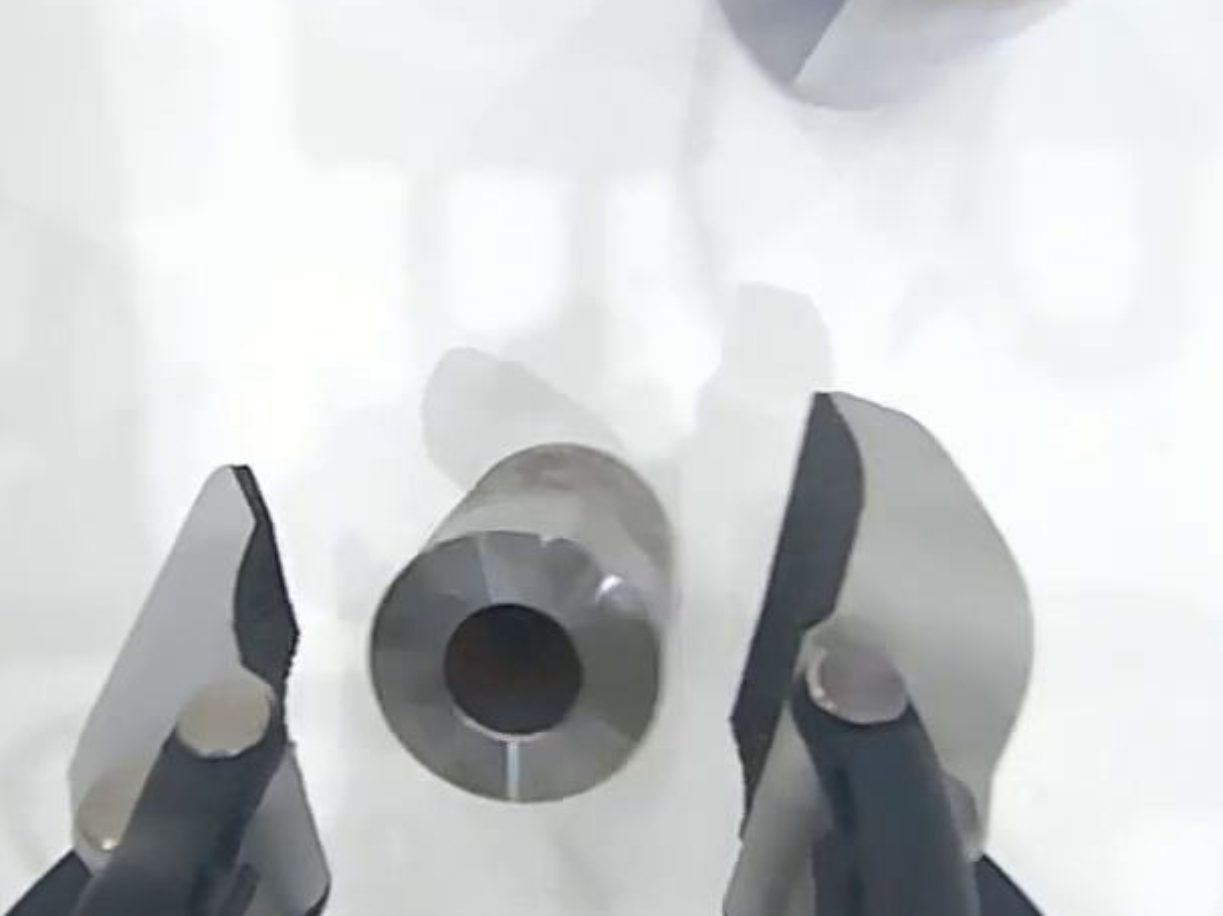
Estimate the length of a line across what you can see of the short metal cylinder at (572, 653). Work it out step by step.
Real size ≈ 3.6 cm
Endpoints: (430, 539), (652, 717)
Size in the image = √((652 − 430)² + (717 − 539)²) = 285 px
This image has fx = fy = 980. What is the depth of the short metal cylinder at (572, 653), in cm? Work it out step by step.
Distance = focal length × real size / size in the image = 980 × 3.6 / 285 = 12.4 cm
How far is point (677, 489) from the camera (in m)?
0.17
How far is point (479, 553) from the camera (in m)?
0.12
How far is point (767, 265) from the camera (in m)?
0.15
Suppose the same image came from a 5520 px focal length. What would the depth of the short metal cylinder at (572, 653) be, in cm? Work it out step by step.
Distance = focal length × real size / size in the image = 5520 × 3.6 / 285 = 69.7 cm
